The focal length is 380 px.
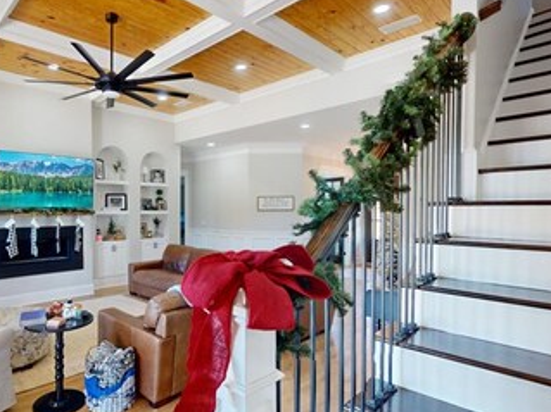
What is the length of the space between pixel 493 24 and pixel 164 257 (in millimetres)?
4516

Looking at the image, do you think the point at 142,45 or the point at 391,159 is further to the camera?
the point at 142,45

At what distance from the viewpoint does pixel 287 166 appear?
329 inches

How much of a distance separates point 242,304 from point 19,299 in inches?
213

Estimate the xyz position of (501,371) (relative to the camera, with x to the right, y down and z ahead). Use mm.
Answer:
(718, 559, 1433)

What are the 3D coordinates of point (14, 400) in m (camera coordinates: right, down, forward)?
(-1.82, 1.36, 2.25)

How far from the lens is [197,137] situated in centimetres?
692

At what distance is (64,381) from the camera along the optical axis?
8.74 feet

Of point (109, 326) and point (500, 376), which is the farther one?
point (109, 326)

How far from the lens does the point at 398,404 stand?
1516 mm

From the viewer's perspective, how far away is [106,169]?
6437 millimetres

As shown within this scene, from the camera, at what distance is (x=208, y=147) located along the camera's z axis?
8236 mm

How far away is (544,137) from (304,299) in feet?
7.37

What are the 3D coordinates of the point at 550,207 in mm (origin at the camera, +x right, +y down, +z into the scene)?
(1218, 16, 2066)

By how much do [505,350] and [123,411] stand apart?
2.20 metres

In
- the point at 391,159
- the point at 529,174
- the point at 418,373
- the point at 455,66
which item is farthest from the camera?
the point at 529,174

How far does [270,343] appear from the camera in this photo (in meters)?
0.95

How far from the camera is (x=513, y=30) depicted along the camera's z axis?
145 inches

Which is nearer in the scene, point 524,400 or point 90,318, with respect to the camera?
point 524,400

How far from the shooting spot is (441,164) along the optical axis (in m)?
2.22

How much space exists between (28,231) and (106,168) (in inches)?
77.3

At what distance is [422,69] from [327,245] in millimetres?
958

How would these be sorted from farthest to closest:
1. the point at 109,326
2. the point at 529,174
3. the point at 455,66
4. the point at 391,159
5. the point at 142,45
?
the point at 142,45, the point at 109,326, the point at 529,174, the point at 455,66, the point at 391,159
